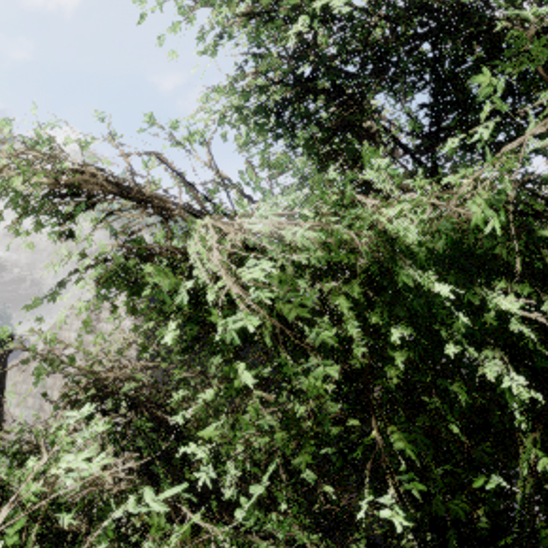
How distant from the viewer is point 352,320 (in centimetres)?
270

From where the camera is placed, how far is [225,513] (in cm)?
525

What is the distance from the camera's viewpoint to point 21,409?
85.8 ft

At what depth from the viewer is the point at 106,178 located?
3001mm

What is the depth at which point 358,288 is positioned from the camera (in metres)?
2.71

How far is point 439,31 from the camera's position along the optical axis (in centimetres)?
404

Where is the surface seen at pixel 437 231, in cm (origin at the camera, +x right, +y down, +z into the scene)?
(75, -22, 303)

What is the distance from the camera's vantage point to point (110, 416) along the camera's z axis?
5.06 m

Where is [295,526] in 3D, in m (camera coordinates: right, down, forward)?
(0.10, 1.70, 4.69)

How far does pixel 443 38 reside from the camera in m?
3.87

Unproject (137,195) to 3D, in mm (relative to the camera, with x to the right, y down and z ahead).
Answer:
(-687, -393, 2956)

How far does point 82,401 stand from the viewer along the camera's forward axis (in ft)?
17.1

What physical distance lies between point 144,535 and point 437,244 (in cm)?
327
